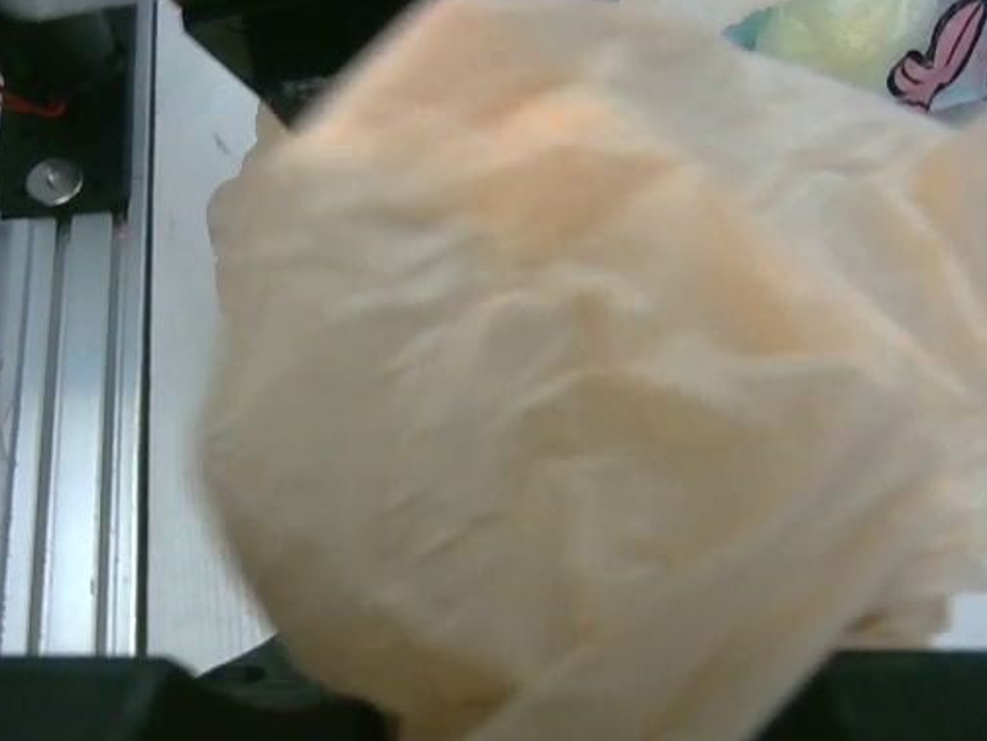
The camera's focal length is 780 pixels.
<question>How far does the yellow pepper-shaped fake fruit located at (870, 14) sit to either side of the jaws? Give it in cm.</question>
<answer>I'd say 19.4 centimetres right.</answer>
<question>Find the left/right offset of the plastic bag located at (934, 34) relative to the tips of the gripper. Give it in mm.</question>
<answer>236 millimetres right.</answer>
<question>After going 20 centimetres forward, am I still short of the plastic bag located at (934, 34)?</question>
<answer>yes</answer>
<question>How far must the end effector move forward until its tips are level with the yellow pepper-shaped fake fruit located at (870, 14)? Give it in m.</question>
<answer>About 0.341 metres along the axis.</answer>
